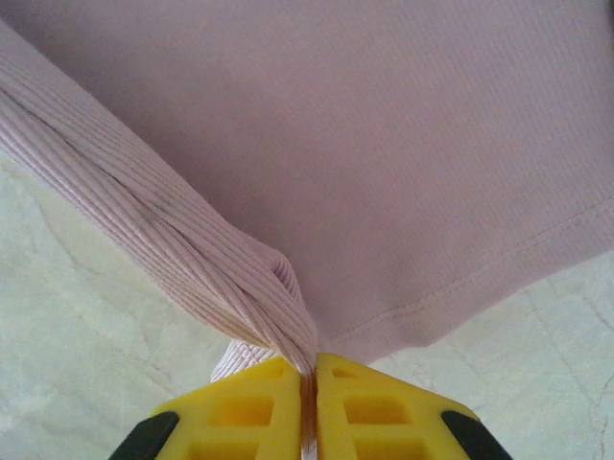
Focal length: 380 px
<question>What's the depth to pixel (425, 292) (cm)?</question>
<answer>12.9 centimeters</answer>
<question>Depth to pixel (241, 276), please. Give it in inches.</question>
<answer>3.6 inches</answer>
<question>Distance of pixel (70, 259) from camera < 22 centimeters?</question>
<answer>yes</answer>
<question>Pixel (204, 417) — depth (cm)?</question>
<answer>6.3 centimeters</answer>
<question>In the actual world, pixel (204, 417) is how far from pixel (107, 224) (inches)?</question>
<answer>2.0 inches</answer>
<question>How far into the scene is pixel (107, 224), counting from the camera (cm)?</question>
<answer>8.7 centimeters</answer>
